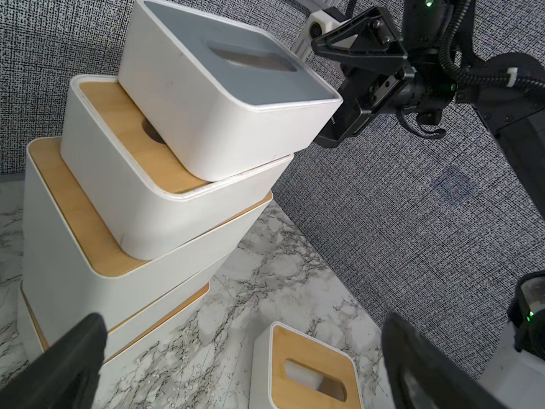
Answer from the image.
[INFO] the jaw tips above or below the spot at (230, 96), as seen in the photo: below
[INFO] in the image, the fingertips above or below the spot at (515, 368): above
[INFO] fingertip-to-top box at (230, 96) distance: 4.1 inches
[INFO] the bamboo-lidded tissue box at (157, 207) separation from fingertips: 3.4 inches
